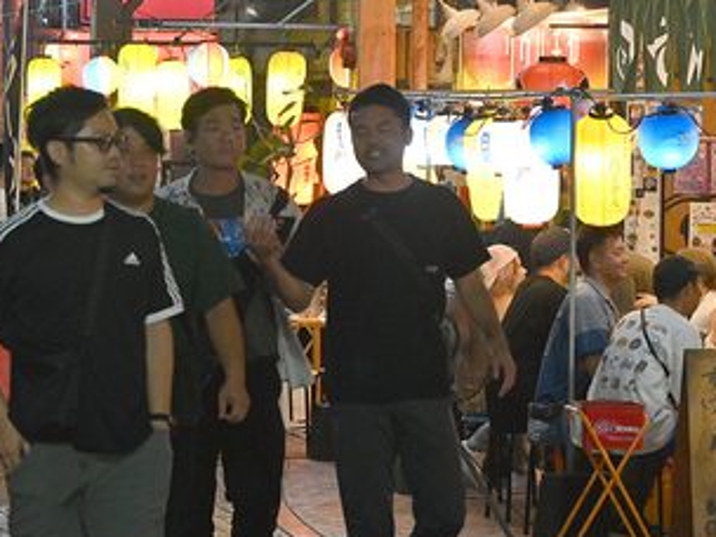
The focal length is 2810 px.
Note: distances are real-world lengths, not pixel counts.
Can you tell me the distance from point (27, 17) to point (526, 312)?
2181 centimetres

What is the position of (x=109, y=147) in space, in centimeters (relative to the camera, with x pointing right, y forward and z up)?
(-78, 877, 38)

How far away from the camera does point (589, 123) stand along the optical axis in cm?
1715

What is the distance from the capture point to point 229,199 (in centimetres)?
1104

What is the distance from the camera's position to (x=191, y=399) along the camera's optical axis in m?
9.86

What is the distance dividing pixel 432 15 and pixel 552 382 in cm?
1043

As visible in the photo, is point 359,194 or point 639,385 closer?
point 359,194

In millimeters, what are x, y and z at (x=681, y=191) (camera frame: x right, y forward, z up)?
(2317, 20068, 548)

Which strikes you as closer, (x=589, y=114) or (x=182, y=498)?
(x=182, y=498)

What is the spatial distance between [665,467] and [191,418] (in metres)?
5.01

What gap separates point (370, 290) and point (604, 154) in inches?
271

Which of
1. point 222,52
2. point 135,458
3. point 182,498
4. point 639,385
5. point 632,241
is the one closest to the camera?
point 135,458

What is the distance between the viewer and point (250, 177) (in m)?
11.3

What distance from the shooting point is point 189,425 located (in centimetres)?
1004

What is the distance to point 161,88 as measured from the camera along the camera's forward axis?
29030mm

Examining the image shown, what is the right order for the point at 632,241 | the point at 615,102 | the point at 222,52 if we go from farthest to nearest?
the point at 222,52, the point at 632,241, the point at 615,102

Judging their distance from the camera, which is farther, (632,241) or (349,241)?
(632,241)

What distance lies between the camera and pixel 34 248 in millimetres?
8644

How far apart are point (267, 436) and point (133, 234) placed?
2350 millimetres

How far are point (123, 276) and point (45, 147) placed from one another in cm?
49

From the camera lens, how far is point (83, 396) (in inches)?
338

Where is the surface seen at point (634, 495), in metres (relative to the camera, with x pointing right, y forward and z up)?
(1.41, 14.35, -1.16)

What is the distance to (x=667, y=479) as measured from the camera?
14.7m
